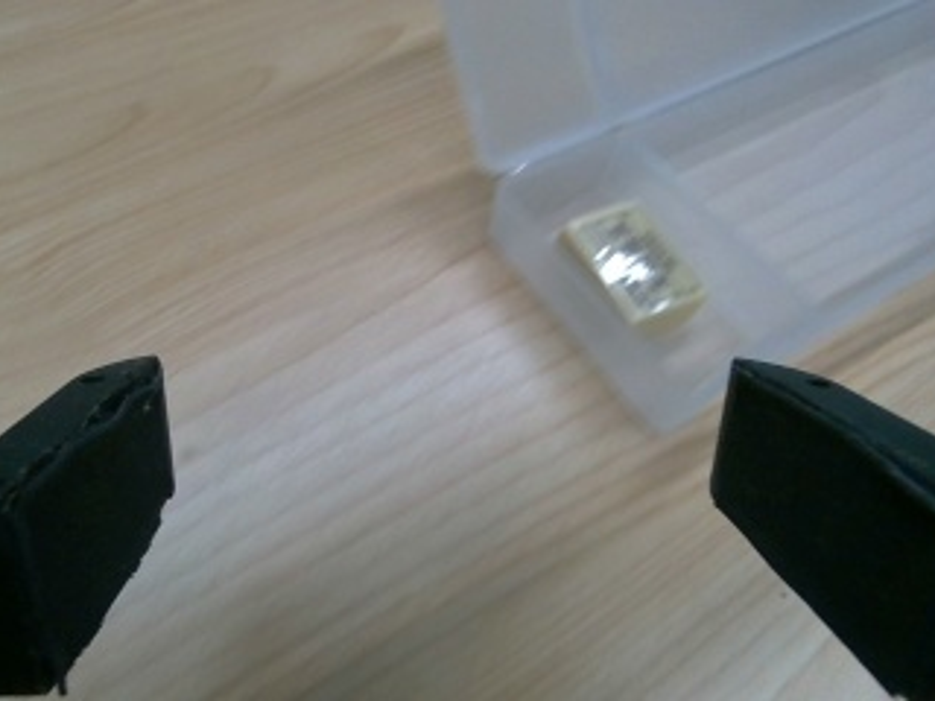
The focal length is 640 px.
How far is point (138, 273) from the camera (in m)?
0.16
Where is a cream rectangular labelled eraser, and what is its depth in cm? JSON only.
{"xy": [615, 240], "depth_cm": 17.0}
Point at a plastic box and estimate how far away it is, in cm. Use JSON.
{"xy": [784, 118], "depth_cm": 20.4}
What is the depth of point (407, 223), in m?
0.17
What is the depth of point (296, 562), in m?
0.13
